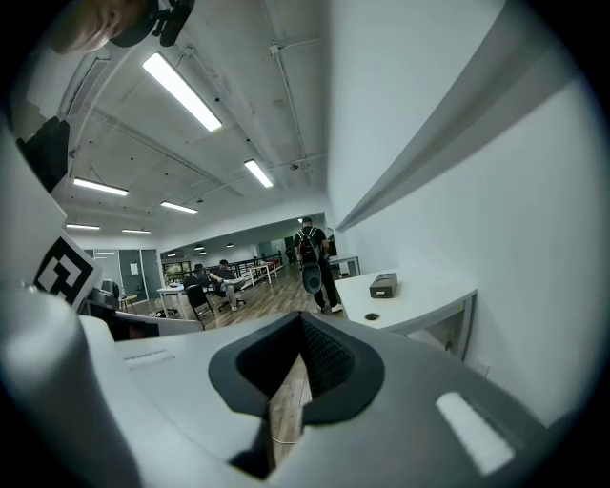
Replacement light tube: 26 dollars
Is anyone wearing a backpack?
Yes, a standing person in dark clothes is wearing one.
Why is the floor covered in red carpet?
It isn't; it looks like wood planks.
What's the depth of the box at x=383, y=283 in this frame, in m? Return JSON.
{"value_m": 0.72}
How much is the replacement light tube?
26 dollars
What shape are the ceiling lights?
The ceiling lights are long, thin rectangles.
